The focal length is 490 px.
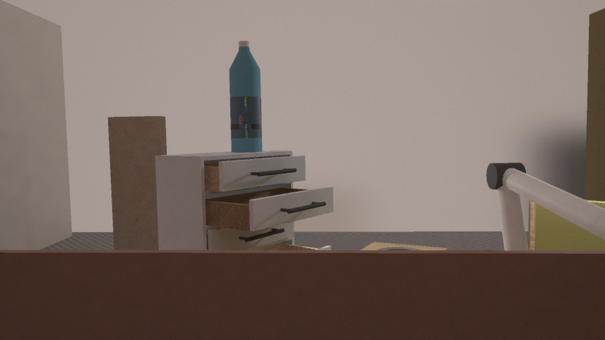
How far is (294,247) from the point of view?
4.629 feet

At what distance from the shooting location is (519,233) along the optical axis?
1.01 metres

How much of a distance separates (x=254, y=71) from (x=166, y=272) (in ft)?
2.25

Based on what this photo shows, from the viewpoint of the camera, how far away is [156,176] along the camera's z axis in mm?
1250

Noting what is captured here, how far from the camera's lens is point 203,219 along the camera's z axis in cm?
115.8

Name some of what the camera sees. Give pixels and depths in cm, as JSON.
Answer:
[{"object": "bottle", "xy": [245, 102], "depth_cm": 134.7}]

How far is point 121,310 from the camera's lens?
2.813 feet

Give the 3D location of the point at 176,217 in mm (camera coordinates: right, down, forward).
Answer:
(-312, 118, 1214)

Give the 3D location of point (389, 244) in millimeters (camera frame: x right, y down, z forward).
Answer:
(231, 197, 1294)

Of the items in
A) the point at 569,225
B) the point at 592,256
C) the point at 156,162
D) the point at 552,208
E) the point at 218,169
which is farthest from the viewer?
the point at 569,225

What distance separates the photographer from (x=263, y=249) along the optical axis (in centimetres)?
138.7

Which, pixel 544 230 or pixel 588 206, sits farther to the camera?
pixel 544 230

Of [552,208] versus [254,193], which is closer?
[552,208]

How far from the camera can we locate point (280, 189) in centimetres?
142.6

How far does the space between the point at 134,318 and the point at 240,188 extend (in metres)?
0.41

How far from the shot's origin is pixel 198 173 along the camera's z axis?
1153mm

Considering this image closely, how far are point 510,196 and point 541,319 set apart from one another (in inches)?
11.83

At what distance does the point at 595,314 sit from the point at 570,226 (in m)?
1.71
